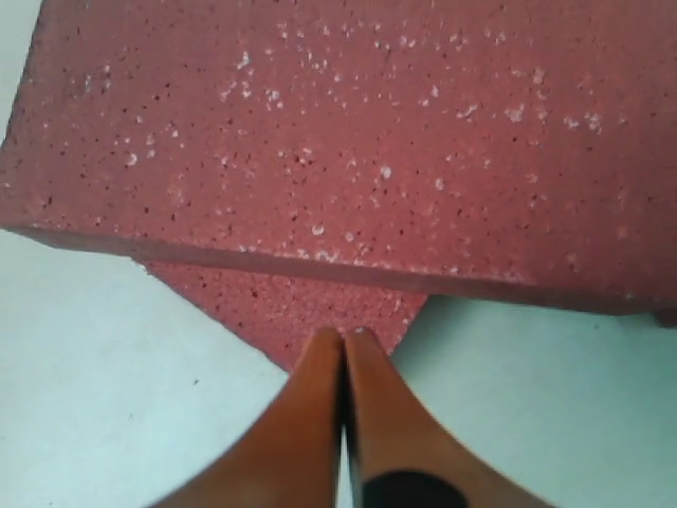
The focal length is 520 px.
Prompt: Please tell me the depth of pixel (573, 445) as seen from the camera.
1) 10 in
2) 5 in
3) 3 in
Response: 1

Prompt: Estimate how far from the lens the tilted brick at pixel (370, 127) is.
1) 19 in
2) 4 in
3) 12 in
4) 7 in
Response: 4

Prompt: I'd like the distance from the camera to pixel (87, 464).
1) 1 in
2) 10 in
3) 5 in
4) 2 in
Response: 2

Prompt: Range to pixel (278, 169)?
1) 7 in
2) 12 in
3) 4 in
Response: 1

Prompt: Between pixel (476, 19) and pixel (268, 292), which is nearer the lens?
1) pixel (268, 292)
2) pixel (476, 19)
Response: 2

